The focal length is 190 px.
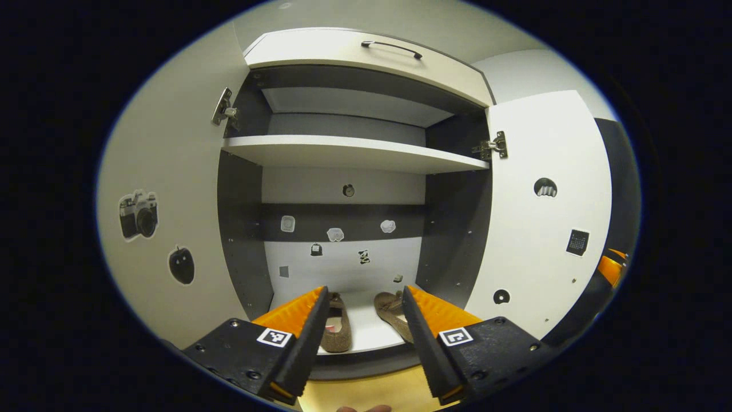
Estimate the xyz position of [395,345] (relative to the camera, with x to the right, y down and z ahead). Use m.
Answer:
(0.070, 0.380, 0.328)

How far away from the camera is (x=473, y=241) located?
15.13 inches

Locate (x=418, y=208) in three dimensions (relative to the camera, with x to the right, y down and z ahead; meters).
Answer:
(0.165, -0.006, 0.564)

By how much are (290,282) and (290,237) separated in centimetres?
16.8

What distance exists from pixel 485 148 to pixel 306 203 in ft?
1.570

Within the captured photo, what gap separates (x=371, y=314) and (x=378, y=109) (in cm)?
65.0

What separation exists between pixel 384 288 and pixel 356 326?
20.8 centimetres

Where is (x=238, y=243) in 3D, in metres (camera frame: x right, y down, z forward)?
(-0.242, 0.072, 0.277)

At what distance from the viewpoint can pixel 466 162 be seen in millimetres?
322

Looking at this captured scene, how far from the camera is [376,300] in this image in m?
0.487

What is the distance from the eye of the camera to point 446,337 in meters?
0.063

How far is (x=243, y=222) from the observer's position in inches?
12.46

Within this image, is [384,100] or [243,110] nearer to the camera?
[243,110]

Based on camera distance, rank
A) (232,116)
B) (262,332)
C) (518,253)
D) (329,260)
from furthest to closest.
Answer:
(329,260) → (518,253) → (232,116) → (262,332)

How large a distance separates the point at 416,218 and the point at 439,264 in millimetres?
180

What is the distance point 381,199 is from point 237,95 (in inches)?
18.33

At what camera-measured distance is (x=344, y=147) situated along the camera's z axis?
28.0 centimetres

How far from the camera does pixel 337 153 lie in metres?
0.316

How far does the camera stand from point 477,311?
30.8 centimetres

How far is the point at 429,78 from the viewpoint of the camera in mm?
245

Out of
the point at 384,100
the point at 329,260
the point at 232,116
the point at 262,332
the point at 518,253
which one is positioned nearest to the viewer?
the point at 262,332

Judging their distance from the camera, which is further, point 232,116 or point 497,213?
point 497,213

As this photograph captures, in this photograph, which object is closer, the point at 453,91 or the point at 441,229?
the point at 453,91
